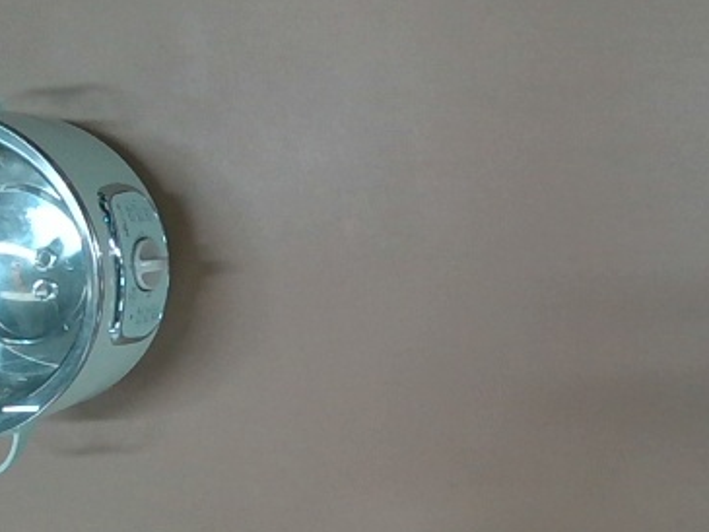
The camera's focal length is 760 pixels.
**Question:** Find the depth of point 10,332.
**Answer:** 64.2 cm

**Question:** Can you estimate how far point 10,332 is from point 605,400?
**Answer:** 49.9 cm

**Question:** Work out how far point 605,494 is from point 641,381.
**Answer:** 10.6 cm

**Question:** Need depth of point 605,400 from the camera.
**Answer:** 63.0 cm

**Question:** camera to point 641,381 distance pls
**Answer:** 62.4 cm

